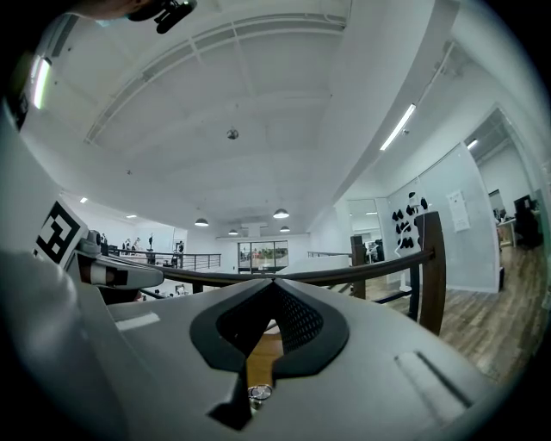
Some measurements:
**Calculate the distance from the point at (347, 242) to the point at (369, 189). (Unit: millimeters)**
roughly 1648 millimeters

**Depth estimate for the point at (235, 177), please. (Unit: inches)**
roughly 153.7 inches

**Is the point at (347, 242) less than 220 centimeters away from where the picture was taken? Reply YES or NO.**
NO

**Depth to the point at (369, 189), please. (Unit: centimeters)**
roughly 311.5 centimeters

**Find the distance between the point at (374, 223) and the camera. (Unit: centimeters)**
roughly 326.2 centimeters

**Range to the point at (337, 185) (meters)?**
roughly 2.190 meters

